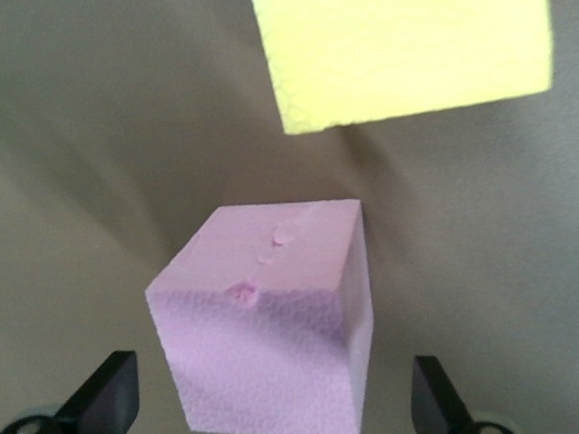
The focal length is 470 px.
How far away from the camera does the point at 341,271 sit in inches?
5.39

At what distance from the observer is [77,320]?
24.3 centimetres

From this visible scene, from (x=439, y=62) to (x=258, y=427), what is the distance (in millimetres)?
125

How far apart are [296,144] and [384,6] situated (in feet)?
0.283

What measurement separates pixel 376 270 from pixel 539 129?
0.265 feet

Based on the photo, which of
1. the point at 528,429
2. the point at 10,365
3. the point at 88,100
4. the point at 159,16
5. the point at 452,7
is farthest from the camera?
the point at 10,365

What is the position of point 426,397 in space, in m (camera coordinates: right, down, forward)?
(0.039, 0.052, 0.134)

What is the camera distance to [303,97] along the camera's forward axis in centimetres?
10.6

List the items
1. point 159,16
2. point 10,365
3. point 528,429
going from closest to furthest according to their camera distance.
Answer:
point 159,16 → point 528,429 → point 10,365

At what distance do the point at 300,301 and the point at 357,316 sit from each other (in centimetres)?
3.6

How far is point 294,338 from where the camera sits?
0.449 ft

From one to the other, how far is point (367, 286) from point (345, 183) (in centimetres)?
4.3

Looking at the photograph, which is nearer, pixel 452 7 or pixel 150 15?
pixel 452 7

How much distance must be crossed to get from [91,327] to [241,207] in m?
0.114

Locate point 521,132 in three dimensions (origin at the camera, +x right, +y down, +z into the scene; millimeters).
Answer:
(80, -29, 157)

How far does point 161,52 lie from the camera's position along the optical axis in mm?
174

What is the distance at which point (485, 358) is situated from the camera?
0.650 feet

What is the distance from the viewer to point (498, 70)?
0.094 meters

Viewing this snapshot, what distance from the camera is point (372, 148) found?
0.171 metres

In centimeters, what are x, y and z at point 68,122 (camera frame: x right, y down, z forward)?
(-9.2, -4.0, 19.6)

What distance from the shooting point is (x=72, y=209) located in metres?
0.214

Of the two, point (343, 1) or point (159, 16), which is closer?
point (343, 1)

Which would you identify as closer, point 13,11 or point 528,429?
point 13,11
